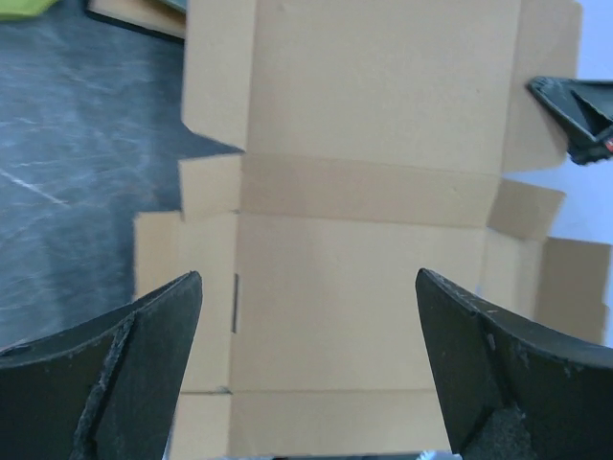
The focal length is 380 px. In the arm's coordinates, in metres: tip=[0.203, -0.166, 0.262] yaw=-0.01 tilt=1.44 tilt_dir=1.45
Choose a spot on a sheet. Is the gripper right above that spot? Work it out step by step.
Sheet: pixel (364, 278)
Going straight down, the gripper lands at: (108, 365)
Gap right in the picture ≈ 0.175 m
Gap up in the picture ≈ 0.086 m
Picture right, in the arm's axes = (cos(yaw), sin(yaw)) = (cos(-0.01), sin(-0.01)) = (1.000, -0.010)
Picture up, in the arm's axes = (-sin(yaw), cos(yaw)) = (0.010, 1.000)
Move = gap right · picture right + gap up · picture up = 0.175 · (1.000, -0.010) + 0.086 · (0.010, 1.000) = (0.176, 0.084) m
Goal = tip + move = (0.203, -0.166) + (0.176, 0.084) = (0.379, -0.082) m
Distance to move = √(0.176² + 0.084²) = 0.195 m
Lined up (within 0.02 m)? 0.195 ≥ 0.02, so no
